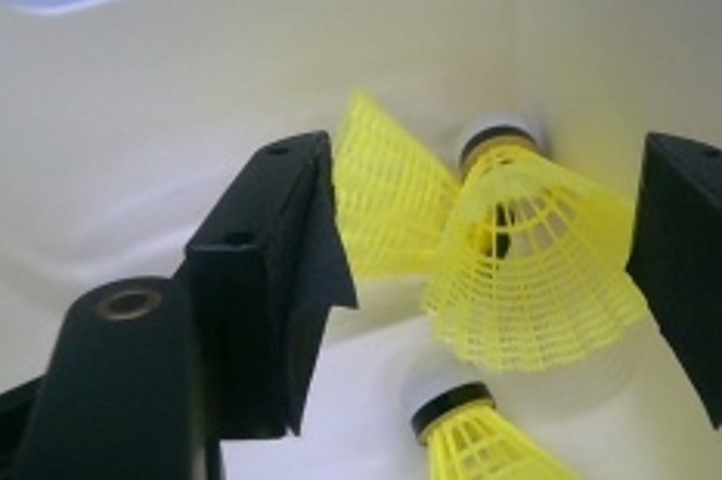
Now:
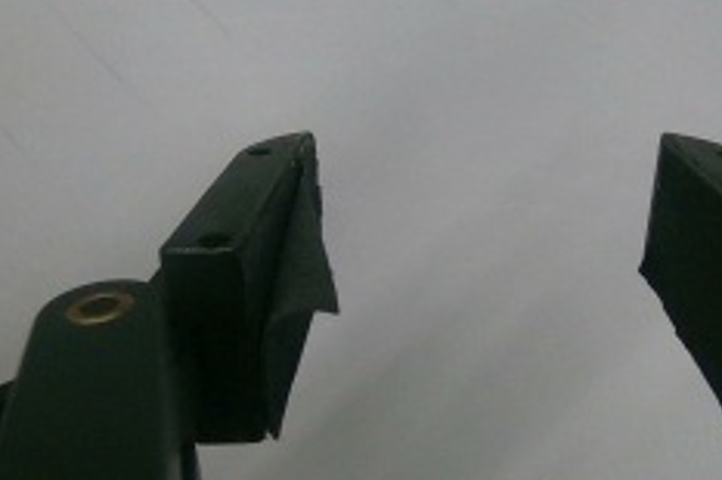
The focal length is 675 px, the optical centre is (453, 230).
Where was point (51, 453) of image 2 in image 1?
on the gripper
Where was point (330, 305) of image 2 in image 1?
on the gripper
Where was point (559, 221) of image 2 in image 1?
out of view
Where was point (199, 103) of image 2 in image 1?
out of view
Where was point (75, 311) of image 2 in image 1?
on the gripper
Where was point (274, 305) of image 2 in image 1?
on the gripper
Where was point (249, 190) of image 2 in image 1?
on the gripper
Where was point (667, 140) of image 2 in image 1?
on the gripper
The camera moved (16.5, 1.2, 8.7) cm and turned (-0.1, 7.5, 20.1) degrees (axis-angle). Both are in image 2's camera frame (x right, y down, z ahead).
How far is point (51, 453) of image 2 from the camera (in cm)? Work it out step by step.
In image 1: it moves with the camera, so can't triangulate
Depth ≈ 5.6 cm
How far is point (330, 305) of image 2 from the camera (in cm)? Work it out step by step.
In image 1: it moves with the camera, so can't triangulate
Depth ≈ 10.2 cm
